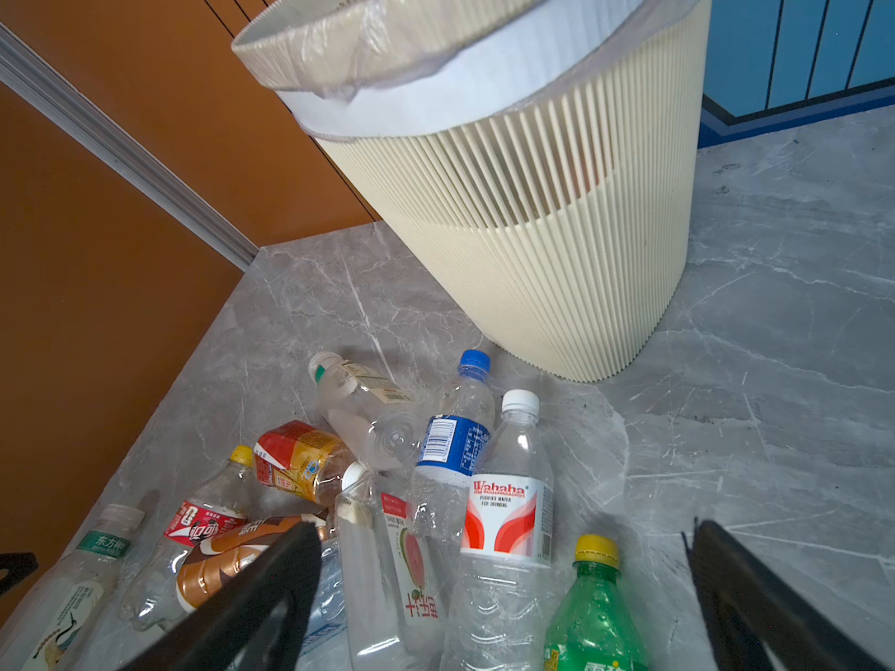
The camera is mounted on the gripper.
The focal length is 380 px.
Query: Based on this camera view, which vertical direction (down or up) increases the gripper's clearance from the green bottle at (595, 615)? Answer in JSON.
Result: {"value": "up"}
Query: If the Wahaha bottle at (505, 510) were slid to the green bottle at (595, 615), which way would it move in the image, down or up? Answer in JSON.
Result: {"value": "down"}
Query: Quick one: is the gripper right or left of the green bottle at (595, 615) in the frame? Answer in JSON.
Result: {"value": "left"}
